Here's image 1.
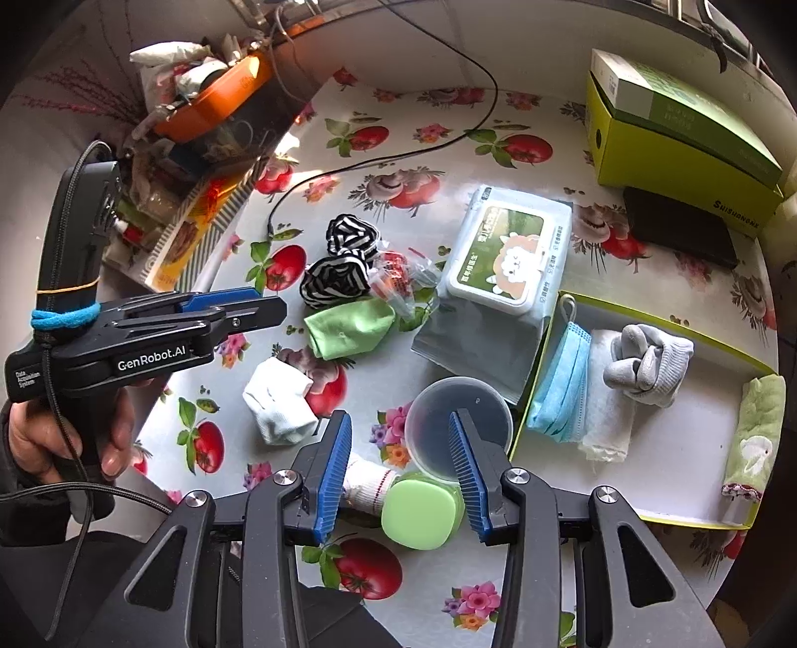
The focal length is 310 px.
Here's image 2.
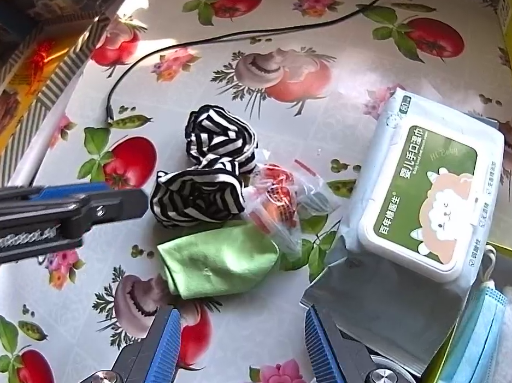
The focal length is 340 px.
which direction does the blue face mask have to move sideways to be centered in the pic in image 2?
left
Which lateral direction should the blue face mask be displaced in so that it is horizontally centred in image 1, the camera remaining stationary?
left
